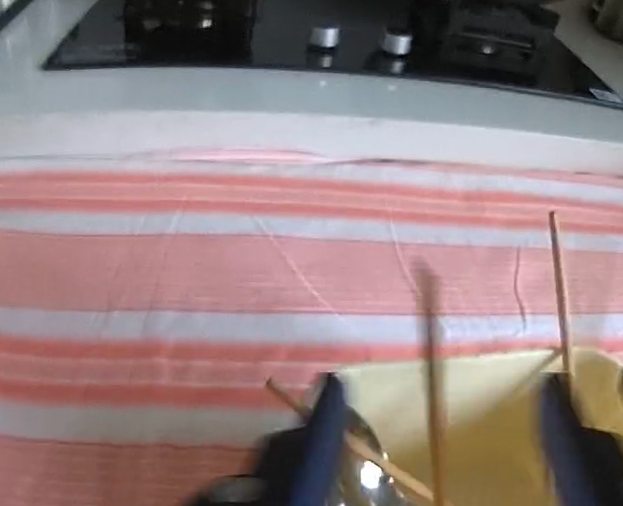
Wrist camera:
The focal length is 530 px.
1. how far is it the striped cloth located at (141,284) to the stove located at (315,34)
(Unit: m)
0.359m
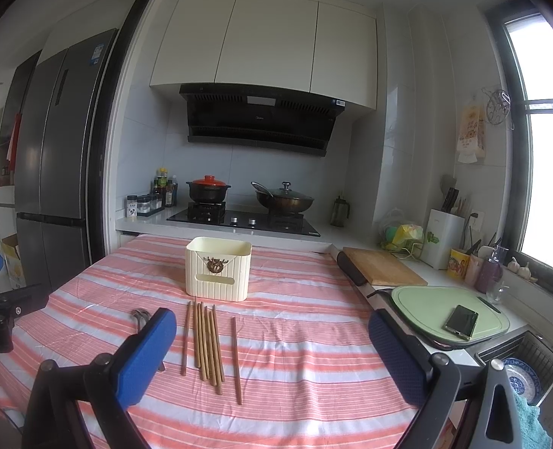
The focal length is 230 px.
2. how far is it the chopsticks located at (209,348) to the spoons located at (142,316)
(Unit: m)
0.169m
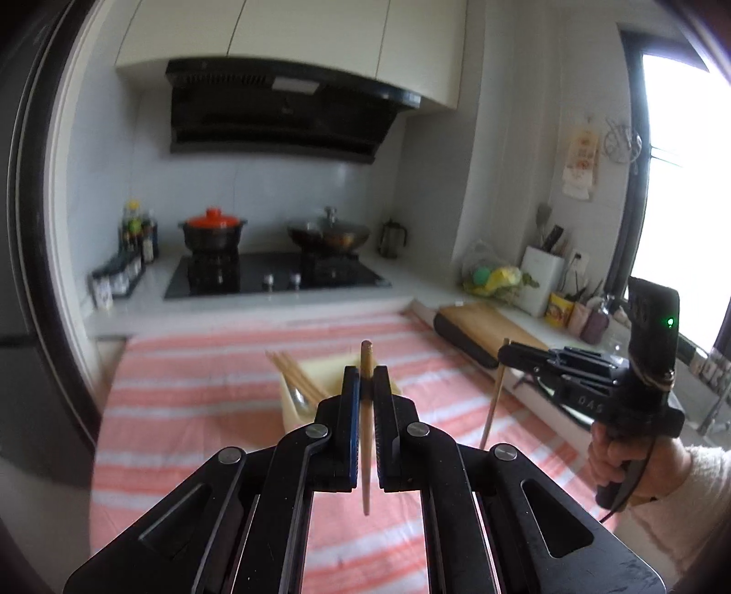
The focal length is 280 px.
3. how far is it point (133,236) to point (562,318)
(Unit: m)
1.638m
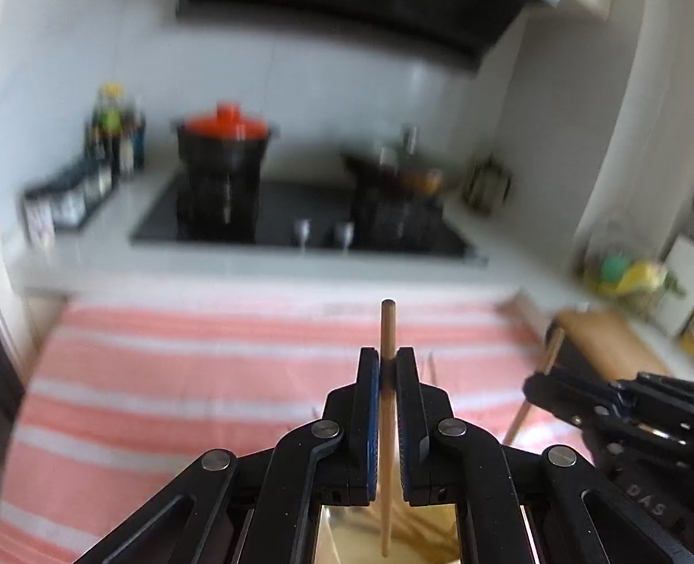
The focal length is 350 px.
4. how far is it the red-lidded pot located at (223,157) to the red-and-white striped cloth located at (185,393)
(Unit: m)
0.468m
